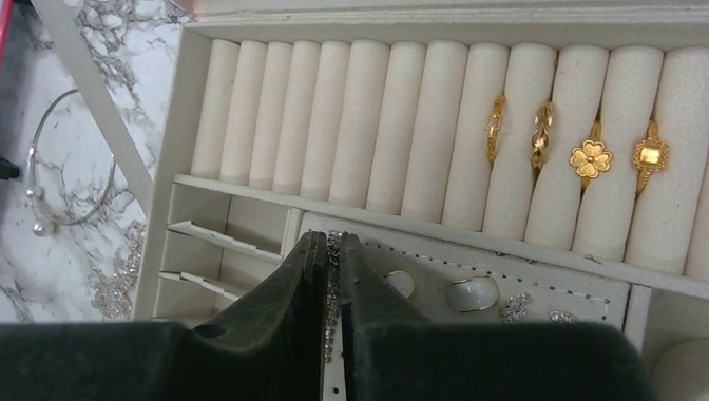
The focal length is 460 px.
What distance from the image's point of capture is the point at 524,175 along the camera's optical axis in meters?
0.14

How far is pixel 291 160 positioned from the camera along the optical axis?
6.89 inches

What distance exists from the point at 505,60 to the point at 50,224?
0.37 meters

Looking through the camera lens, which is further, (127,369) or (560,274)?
(560,274)

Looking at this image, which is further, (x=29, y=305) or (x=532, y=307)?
(x=29, y=305)

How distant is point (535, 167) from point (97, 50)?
347 mm

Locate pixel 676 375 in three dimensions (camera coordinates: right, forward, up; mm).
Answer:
(80, 115, -44)

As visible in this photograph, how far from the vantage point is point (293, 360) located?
0.08 metres

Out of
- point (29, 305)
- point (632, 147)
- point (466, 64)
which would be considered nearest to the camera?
point (632, 147)

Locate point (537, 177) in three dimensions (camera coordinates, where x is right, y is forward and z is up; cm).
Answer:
(5.5, 13.7, 0.7)

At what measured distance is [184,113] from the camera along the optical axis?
0.613ft

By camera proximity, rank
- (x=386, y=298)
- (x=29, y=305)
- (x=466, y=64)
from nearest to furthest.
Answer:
(x=386, y=298), (x=466, y=64), (x=29, y=305)

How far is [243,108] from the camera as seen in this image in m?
0.18

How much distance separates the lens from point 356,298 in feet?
0.30

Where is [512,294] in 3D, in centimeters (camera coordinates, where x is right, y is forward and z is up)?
(4.4, 13.0, -2.6)

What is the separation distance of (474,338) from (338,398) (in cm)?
12.9

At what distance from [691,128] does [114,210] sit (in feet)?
1.10

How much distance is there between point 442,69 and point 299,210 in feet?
0.22

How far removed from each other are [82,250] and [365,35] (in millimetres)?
297

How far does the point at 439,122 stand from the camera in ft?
0.49

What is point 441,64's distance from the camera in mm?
148

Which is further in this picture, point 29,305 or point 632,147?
point 29,305

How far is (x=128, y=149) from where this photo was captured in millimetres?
171
